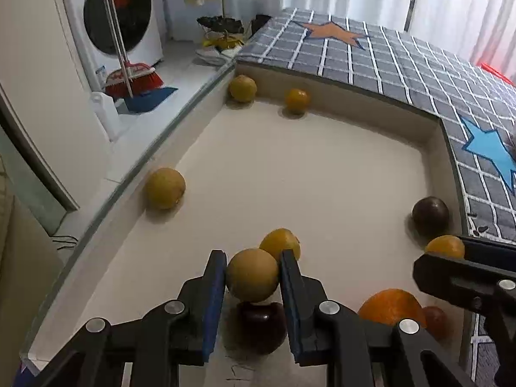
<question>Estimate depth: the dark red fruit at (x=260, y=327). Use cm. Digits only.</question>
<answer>10.5</answer>
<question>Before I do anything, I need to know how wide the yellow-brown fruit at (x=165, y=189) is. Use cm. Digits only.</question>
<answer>2.5</answer>
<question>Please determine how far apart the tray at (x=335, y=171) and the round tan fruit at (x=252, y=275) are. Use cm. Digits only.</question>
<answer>11.8</answer>
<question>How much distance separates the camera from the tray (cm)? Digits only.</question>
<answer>19.1</answer>
